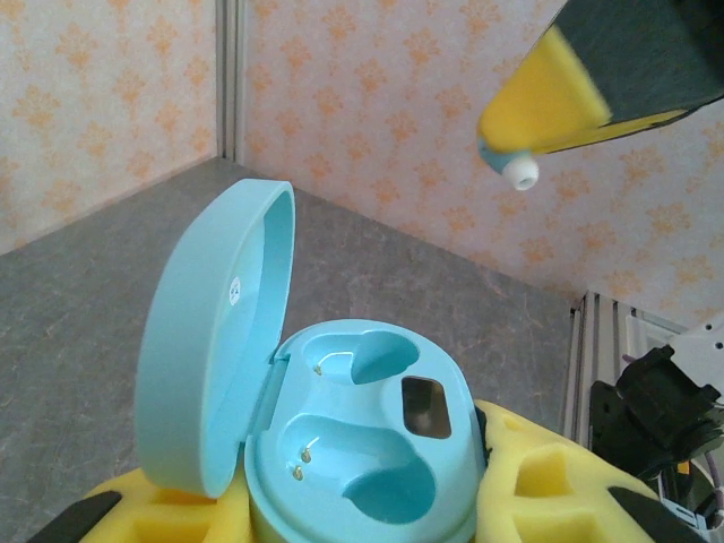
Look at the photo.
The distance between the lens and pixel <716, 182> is 59.4 cm.
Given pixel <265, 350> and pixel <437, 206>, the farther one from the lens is pixel <437, 206>.
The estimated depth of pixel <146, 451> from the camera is 5.3 cm.
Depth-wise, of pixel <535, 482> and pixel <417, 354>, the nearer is pixel <535, 482>.
